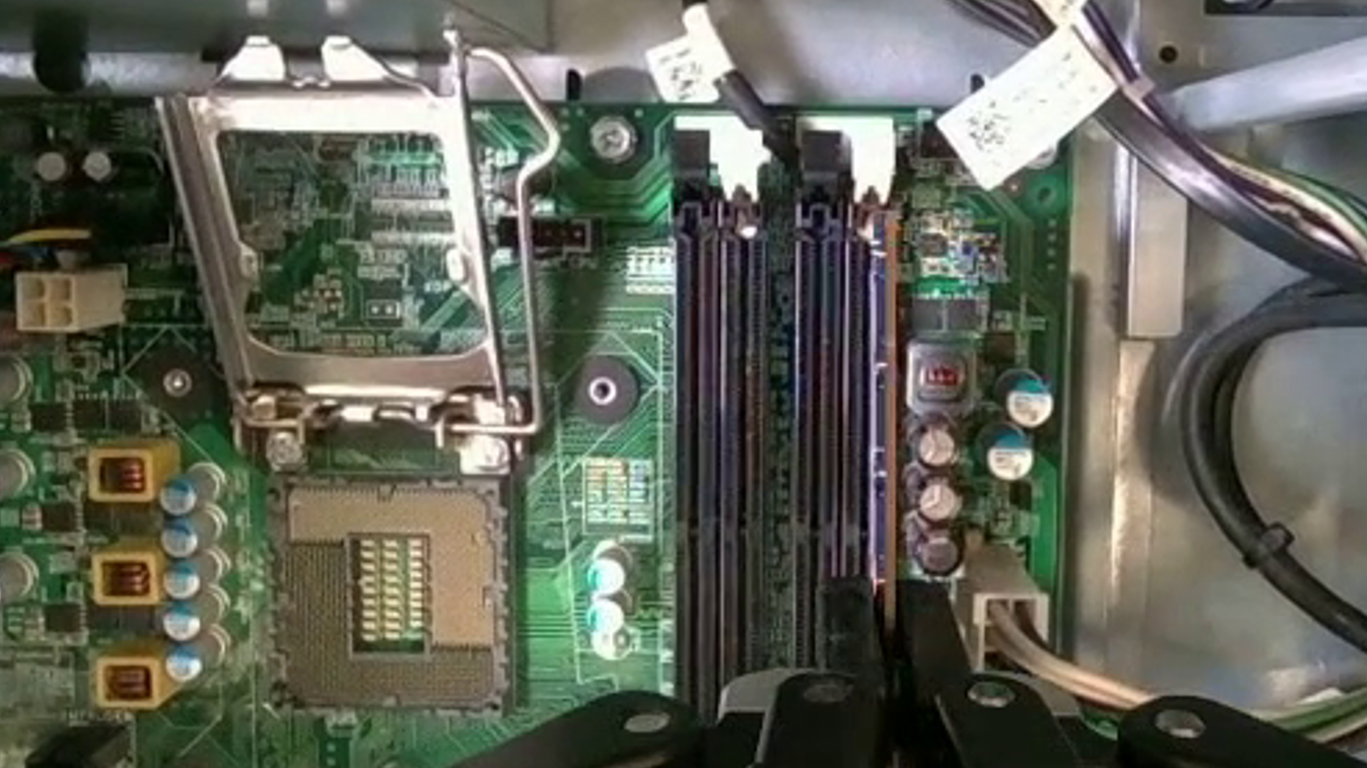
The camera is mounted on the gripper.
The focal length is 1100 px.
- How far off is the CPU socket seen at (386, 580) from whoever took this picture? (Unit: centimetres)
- Around 19.4 centimetres.
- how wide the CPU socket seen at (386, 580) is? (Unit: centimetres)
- Around 4.0 centimetres.
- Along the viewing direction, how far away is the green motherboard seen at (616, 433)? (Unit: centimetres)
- Around 19.2 centimetres.
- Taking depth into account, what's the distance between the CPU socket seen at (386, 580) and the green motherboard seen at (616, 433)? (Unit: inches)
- Around 1.9 inches.
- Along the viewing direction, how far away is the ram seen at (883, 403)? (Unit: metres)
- Around 0.184 metres.
